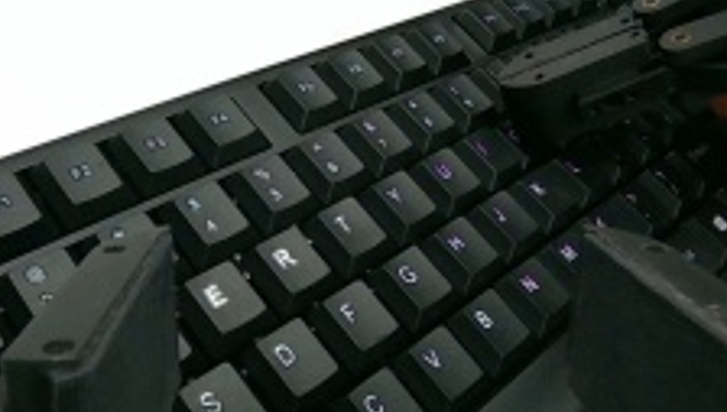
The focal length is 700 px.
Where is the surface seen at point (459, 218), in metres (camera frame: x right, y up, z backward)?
(0.024, -0.003, -0.182)

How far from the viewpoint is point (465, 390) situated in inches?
6.00

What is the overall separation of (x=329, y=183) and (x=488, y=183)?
1.94 inches

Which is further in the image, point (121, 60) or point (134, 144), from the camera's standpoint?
point (121, 60)

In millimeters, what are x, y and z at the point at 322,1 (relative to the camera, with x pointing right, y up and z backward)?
(-15, 75, -259)

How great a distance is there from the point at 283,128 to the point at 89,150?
5.1 centimetres

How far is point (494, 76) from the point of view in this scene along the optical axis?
0.23 meters

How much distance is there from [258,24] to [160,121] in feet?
0.28

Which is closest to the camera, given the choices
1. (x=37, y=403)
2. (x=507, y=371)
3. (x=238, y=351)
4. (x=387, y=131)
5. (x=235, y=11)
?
(x=37, y=403)

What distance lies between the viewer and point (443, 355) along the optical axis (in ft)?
0.51

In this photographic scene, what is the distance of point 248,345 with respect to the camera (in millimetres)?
143

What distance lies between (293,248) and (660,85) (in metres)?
0.11

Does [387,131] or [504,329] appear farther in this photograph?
[387,131]

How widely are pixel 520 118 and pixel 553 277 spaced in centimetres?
5.2

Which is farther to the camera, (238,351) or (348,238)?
(348,238)

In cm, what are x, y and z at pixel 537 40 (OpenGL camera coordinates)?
(6.1, 5.8, -25.5)

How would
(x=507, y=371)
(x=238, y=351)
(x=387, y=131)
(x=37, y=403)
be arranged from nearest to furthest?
(x=37, y=403) < (x=238, y=351) < (x=507, y=371) < (x=387, y=131)

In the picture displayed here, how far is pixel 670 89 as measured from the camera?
197mm

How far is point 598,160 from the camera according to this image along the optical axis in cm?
21.8

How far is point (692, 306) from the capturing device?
0.08m

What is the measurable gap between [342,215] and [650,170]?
0.11 m

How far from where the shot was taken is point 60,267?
0.442ft

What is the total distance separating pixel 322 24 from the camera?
0.25 metres
